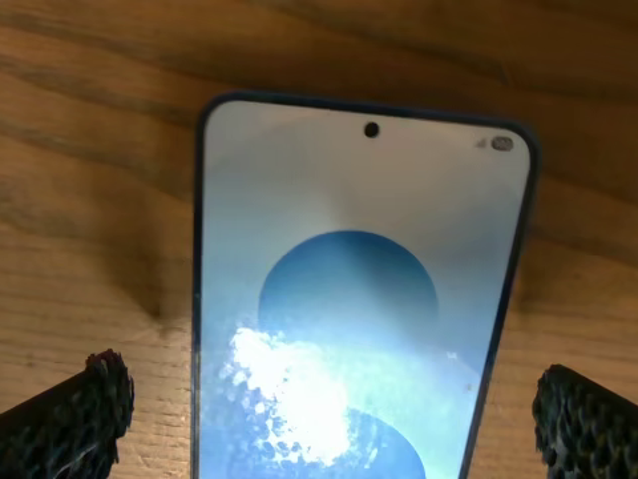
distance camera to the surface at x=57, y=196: 10.5 cm
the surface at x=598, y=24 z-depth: 9.3 cm
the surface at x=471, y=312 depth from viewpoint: 10.4 cm
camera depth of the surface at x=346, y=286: 10.2 cm
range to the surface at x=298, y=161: 9.4 cm
